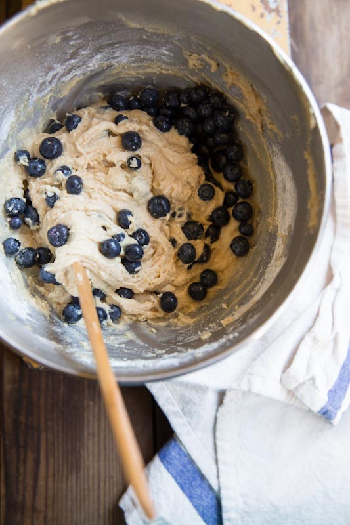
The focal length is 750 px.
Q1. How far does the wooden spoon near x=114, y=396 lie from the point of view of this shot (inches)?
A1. 18.4 in

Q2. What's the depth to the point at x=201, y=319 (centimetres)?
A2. 61.5 cm

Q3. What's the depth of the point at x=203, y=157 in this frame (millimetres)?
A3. 652 mm

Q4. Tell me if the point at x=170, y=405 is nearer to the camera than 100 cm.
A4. yes

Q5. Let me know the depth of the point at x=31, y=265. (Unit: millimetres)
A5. 612 mm

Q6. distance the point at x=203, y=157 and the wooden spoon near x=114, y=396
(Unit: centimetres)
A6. 26.3 cm

